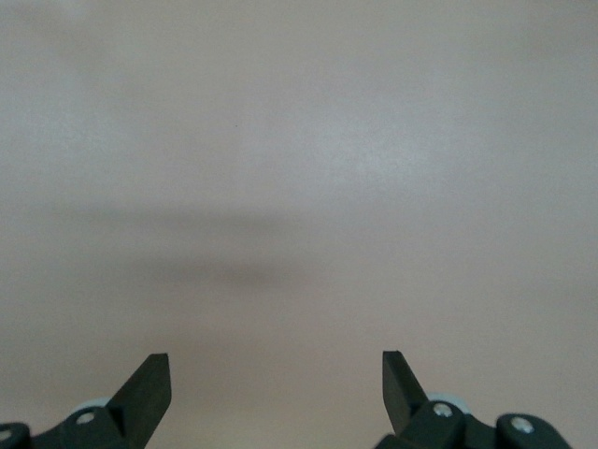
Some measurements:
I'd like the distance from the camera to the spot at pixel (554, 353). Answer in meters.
0.620 m
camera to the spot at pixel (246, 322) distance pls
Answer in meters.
0.625 m
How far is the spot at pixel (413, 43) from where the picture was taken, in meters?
0.557 m
